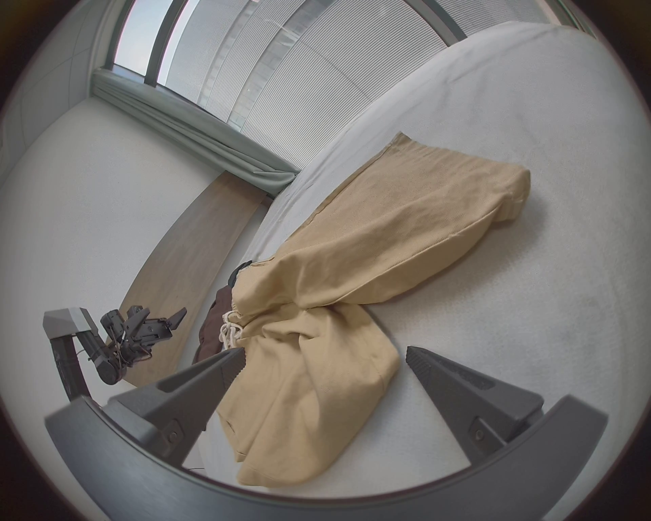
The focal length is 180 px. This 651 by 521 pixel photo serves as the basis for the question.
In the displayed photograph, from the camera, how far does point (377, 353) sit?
3.73 inches

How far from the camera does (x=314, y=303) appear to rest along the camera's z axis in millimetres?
141

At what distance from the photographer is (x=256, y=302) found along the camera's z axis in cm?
21.8

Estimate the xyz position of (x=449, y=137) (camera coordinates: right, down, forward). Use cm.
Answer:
(13.2, -13.0, 13.7)

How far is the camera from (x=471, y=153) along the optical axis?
0.352ft

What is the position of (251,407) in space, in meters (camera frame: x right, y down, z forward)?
(-0.083, 0.165, 0.153)

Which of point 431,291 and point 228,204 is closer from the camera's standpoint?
point 431,291

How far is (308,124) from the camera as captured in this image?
0.97 metres

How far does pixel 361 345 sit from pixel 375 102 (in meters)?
0.97

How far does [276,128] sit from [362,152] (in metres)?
1.06

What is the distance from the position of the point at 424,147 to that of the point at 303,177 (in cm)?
75.1

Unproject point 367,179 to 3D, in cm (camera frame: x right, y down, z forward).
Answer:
(6.0, -11.4, 22.8)

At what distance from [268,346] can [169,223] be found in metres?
1.13

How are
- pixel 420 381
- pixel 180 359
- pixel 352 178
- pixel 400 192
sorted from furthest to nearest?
pixel 180 359 > pixel 352 178 > pixel 400 192 > pixel 420 381

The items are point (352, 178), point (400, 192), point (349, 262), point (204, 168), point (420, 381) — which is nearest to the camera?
point (420, 381)

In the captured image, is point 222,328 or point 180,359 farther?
point 180,359

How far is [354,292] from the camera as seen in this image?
0.355ft

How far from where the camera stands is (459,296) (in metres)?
0.08

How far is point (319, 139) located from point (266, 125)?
1.302ft

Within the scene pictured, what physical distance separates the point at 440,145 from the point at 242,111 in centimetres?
140.0

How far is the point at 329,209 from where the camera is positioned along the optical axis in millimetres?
275

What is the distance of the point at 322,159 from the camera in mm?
683

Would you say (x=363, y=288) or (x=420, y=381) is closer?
(x=420, y=381)
